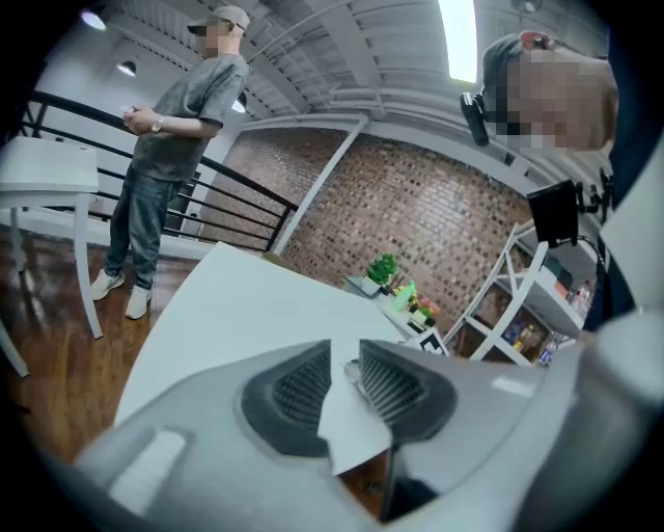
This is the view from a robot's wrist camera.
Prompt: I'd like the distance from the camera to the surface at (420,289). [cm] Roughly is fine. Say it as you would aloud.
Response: one hundred twenty-six centimetres

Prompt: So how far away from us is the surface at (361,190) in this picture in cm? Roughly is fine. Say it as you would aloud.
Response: one hundred sixty-one centimetres

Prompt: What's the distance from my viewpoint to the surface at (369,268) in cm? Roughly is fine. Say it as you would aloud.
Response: ninety-two centimetres

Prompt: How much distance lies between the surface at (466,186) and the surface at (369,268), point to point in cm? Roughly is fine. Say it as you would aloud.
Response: one hundred twenty-eight centimetres

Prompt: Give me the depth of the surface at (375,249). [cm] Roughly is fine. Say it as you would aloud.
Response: one hundred forty-nine centimetres

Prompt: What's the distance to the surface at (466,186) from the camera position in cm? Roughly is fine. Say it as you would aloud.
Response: one hundred twelve centimetres

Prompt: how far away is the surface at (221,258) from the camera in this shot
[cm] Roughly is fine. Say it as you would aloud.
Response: thirty-eight centimetres

